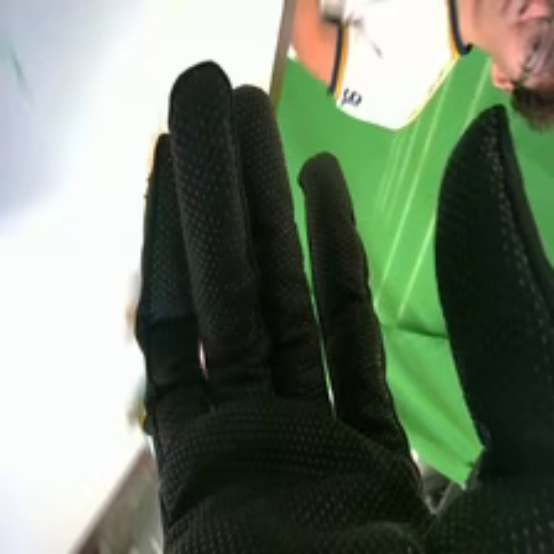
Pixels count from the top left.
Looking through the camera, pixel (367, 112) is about 81.1 cm away.
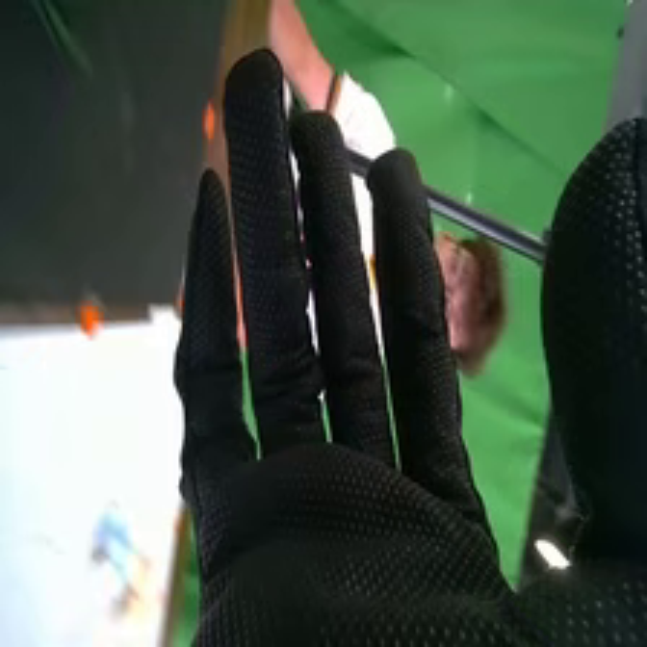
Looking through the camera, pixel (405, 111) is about 99.6 cm away.
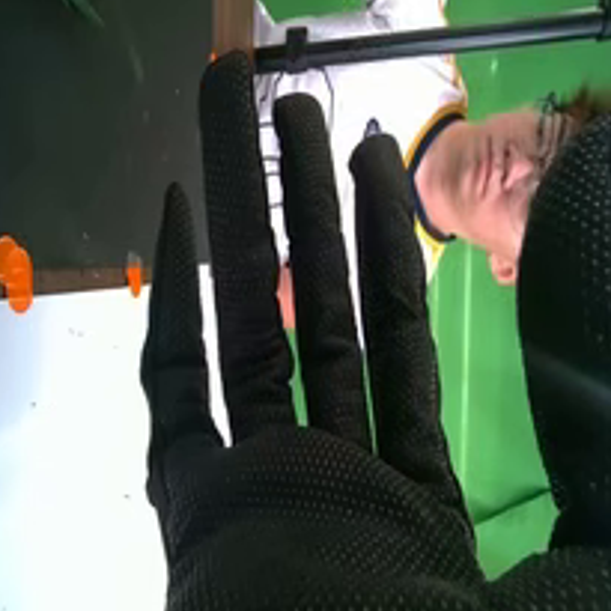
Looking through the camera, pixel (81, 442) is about 18.5 cm away.
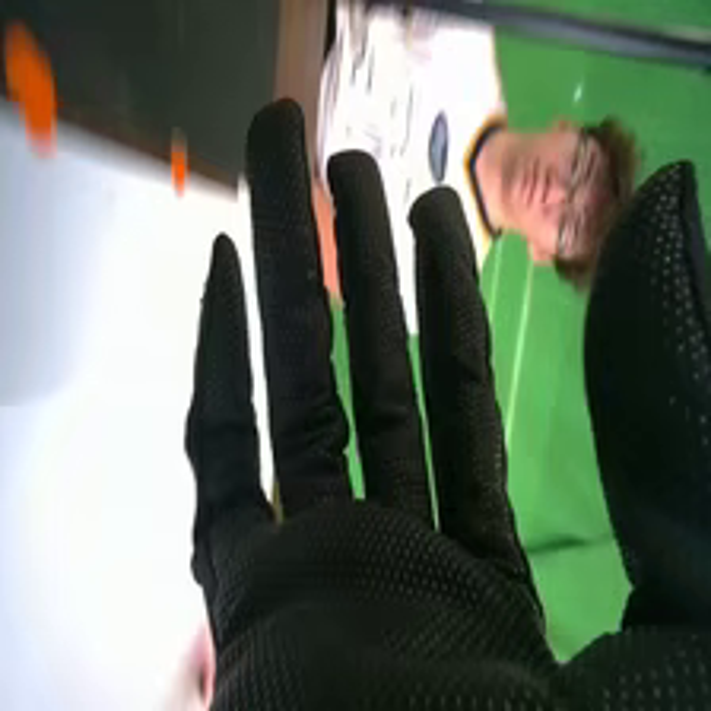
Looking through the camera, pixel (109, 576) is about 19.1 cm away.
